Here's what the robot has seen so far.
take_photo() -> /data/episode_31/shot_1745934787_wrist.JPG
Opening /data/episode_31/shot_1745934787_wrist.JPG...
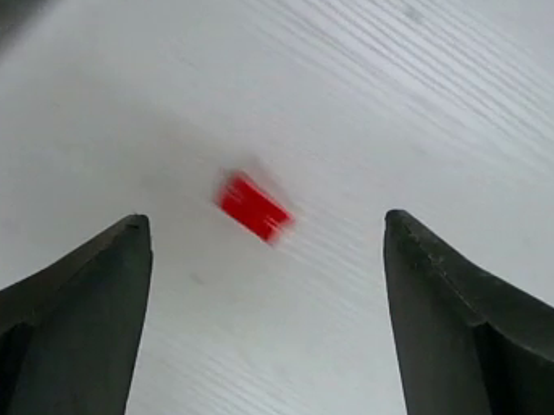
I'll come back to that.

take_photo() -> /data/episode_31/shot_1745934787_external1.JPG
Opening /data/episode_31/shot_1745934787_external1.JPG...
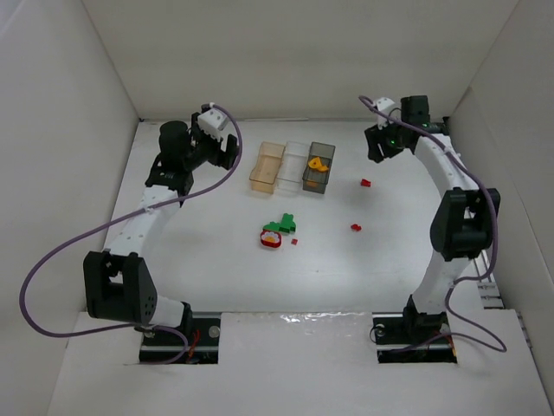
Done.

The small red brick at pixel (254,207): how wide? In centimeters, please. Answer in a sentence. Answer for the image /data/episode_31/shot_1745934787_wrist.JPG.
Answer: Side to side, the width of the small red brick at pixel (254,207) is about 1.8 cm.
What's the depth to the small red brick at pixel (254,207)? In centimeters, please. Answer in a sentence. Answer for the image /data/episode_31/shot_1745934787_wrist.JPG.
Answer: The scene depth at the small red brick at pixel (254,207) is 28.4 cm.
